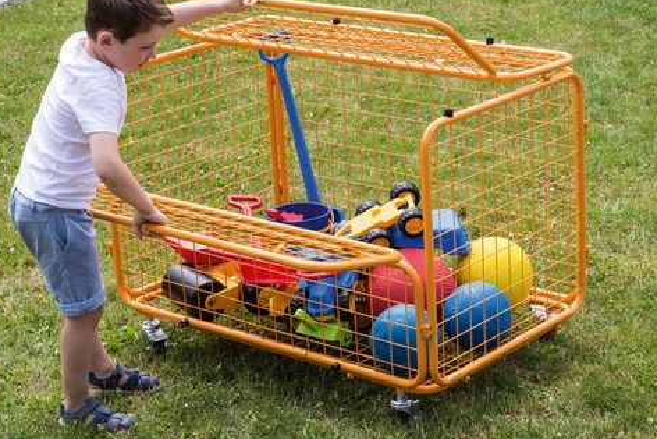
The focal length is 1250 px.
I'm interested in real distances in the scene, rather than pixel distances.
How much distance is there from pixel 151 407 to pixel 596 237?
204 cm

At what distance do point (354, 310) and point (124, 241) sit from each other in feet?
3.35

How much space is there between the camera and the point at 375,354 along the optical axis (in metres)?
3.90

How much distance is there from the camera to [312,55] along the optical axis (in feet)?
13.2

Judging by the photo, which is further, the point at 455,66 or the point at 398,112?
the point at 398,112

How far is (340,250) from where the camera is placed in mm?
3685

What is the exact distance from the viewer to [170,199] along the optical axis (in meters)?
4.00

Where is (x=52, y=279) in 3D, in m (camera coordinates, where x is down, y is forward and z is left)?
(0.18, 3.70, 0.82)

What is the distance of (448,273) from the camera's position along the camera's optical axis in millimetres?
4053

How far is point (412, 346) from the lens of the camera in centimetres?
385

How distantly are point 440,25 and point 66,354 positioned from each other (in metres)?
1.49

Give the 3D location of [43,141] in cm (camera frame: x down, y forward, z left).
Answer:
(-23, 360, 83)

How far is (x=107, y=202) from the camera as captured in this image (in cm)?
417

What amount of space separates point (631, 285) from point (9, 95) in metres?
4.08

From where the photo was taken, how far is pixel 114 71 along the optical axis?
353cm

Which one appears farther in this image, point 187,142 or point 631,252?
point 187,142

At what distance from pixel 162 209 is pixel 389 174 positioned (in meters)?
1.82

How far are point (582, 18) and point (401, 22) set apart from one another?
4969mm

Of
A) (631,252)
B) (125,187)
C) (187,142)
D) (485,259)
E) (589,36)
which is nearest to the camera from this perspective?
(125,187)

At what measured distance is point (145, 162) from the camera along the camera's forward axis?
6.18 metres

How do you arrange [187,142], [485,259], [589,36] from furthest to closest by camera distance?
[589,36], [187,142], [485,259]

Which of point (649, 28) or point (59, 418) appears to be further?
point (649, 28)

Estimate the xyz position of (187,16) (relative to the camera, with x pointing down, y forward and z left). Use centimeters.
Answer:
(-63, 384, 44)
